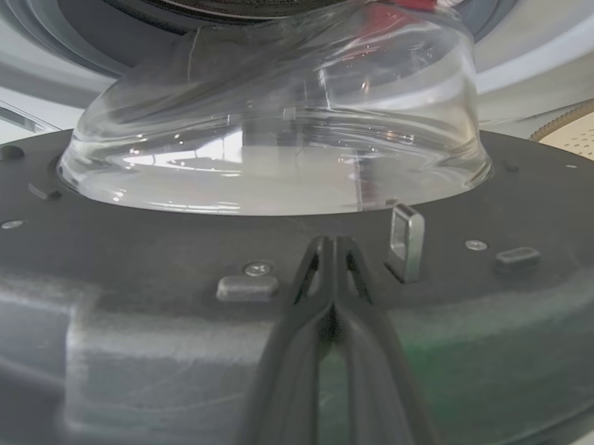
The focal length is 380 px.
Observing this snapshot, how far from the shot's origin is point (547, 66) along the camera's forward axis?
31.2cm

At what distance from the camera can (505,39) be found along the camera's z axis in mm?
278

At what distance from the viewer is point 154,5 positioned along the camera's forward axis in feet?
1.079

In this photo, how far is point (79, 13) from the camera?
277 mm

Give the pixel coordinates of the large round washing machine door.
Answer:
(131, 306)

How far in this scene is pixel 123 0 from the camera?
31.1 cm

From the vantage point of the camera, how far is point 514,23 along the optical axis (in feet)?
0.837

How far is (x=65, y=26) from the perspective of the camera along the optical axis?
266mm
